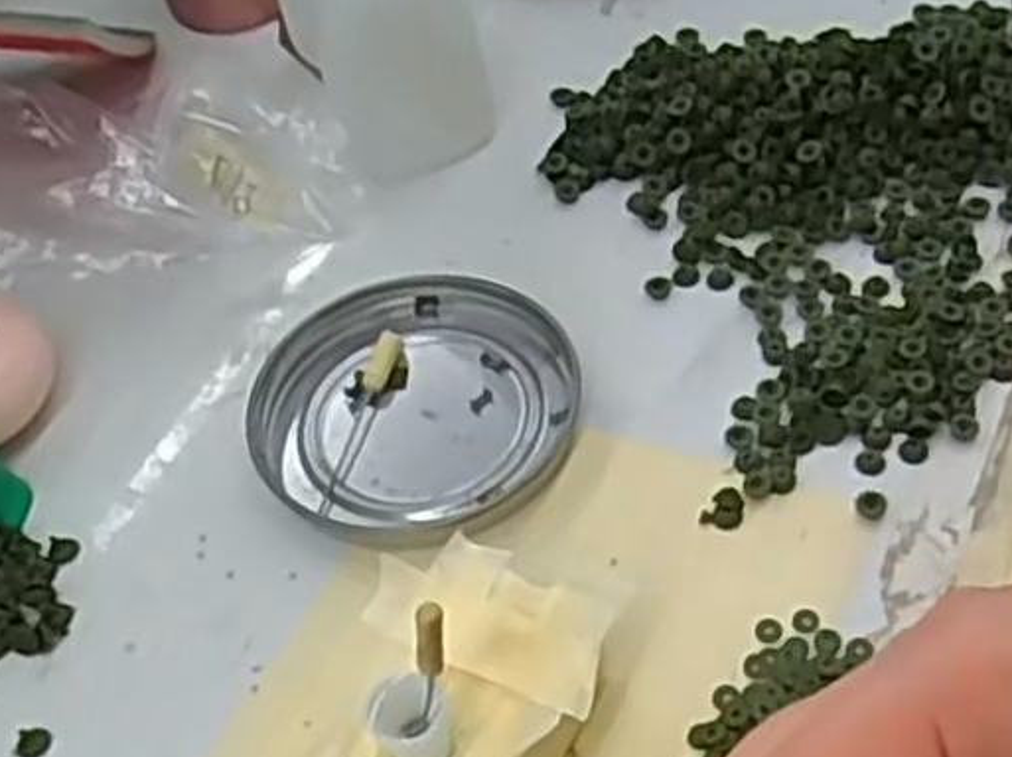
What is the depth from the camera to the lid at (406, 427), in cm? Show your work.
Edge pixels: (246, 408), (581, 408)
Actual size across the line of sight ≈ 8.3 cm
Apparent size = 581 - 246 = 335 px
Focal length ≈ 1330 px
Distance = focal length × actual size / apparent size = 1330 × 8.3 / 335 = 33.0 cm
